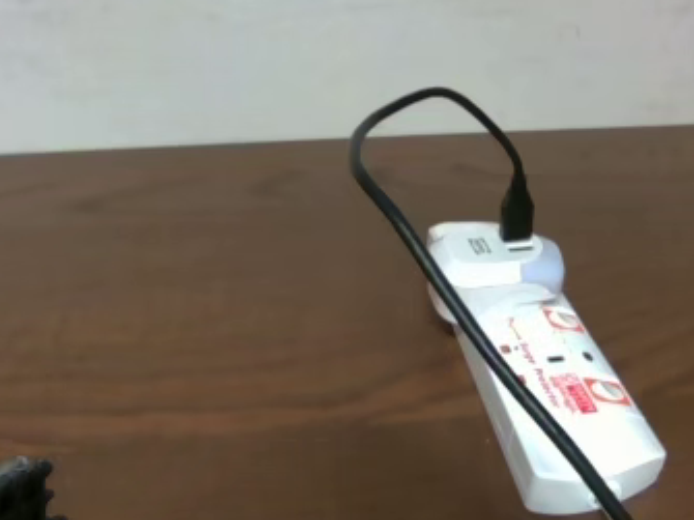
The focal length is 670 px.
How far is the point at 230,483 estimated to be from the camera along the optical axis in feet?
0.972

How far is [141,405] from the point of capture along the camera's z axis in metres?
0.340

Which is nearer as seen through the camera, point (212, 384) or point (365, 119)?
point (212, 384)

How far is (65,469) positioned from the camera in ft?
1.008

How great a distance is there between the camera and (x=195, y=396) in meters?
0.343

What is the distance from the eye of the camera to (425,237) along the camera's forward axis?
466mm

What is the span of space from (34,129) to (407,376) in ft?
1.389

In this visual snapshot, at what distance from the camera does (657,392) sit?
338mm

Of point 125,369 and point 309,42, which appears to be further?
point 309,42

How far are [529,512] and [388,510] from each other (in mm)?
59

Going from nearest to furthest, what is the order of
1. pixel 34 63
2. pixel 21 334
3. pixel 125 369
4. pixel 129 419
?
pixel 129 419, pixel 125 369, pixel 21 334, pixel 34 63

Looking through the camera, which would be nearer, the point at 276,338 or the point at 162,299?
the point at 276,338

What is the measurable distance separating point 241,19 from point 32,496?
0.526m

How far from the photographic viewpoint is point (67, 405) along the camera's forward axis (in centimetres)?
34.3

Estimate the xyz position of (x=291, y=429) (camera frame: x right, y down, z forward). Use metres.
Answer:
(-0.026, 0.082, 0.322)

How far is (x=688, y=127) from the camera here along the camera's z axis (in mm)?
634

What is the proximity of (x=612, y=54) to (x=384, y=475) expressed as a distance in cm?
48.1

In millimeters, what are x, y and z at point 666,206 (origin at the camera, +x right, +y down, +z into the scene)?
(241, -41, 498)

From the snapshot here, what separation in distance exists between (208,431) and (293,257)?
155mm

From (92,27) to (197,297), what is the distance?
27.5 centimetres

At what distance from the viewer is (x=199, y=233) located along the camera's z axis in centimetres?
48.5

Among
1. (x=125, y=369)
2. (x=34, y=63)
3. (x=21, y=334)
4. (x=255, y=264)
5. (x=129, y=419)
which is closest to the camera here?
(x=129, y=419)

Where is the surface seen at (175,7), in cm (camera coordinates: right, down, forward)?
(-13.8, -20.4, 55.2)
